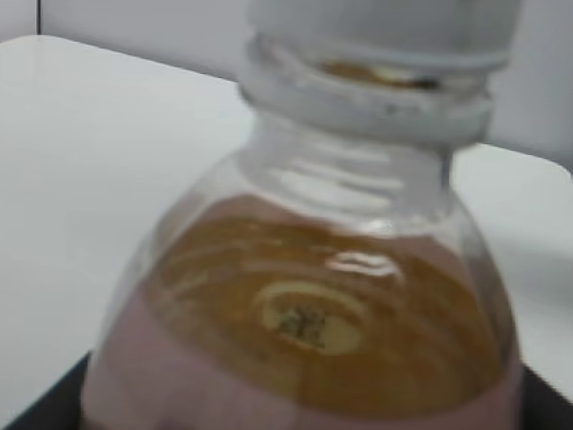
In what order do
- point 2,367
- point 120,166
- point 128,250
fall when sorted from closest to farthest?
point 2,367 < point 128,250 < point 120,166

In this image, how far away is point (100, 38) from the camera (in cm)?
73.0

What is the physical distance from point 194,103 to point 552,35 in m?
0.32

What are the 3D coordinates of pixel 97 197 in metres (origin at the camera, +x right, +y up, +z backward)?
(-0.125, 0.012, -0.438)

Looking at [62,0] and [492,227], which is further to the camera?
[62,0]

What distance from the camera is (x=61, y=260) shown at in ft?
1.22

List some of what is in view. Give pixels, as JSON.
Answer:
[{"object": "bottle", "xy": [309, 309]}]

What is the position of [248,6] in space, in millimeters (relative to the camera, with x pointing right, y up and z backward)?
(-37, 206, -651)

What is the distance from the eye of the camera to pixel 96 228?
15.96 inches

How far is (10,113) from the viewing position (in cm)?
53.2

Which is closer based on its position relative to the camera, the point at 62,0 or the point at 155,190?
the point at 155,190

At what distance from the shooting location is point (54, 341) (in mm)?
316

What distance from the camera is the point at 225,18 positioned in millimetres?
667

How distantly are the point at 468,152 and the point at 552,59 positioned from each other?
104mm

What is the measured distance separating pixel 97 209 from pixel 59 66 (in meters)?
0.28

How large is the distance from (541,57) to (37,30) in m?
0.54

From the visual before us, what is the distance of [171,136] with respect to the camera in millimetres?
540

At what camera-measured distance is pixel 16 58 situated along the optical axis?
64.8cm
